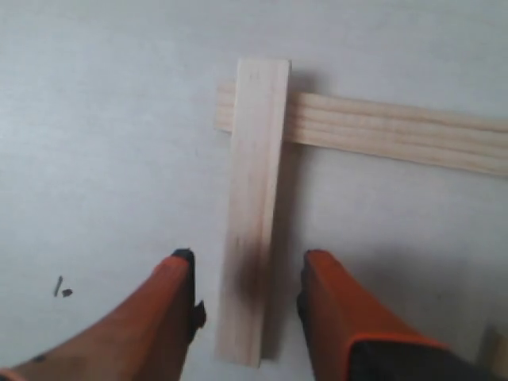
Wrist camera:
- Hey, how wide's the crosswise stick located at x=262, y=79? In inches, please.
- 0.6 inches.
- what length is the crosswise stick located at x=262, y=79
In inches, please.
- 4.1 inches.
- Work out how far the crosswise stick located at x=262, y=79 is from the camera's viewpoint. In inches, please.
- 5.0 inches.
